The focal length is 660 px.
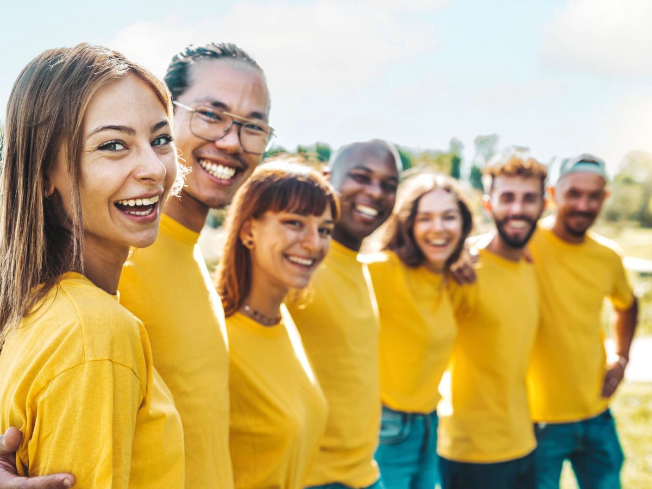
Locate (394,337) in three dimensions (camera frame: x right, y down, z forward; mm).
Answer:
(343, 465, 3332)

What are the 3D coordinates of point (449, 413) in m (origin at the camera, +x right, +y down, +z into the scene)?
(0.66, 0.91, 3.57)

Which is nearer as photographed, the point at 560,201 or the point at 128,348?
the point at 128,348

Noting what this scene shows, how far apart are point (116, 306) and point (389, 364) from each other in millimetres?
2149

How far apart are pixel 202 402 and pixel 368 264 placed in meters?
1.75

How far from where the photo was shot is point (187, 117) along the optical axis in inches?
83.8

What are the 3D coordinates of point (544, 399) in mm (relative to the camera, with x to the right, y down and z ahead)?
(1290, 912, 3909)

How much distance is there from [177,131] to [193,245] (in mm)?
370

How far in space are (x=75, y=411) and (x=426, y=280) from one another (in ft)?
7.89

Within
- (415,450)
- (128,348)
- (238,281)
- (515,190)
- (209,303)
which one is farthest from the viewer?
(515,190)

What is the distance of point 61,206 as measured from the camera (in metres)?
1.48

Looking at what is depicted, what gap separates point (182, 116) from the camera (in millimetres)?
2132

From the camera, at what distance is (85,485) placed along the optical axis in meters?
1.28

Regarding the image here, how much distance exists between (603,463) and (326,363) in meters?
2.19

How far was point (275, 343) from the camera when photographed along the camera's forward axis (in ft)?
7.71

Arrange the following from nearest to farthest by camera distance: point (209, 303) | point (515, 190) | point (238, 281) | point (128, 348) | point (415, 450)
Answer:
point (128, 348) < point (209, 303) < point (238, 281) < point (415, 450) < point (515, 190)

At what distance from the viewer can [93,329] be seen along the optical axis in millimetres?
1276

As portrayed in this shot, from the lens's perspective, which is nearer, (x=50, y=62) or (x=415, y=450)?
(x=50, y=62)

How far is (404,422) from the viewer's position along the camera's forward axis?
3.22 metres

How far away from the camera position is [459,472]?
3.53m

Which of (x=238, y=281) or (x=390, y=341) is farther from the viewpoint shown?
(x=390, y=341)

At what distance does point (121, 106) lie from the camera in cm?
145

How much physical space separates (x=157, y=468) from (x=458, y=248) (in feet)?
7.75
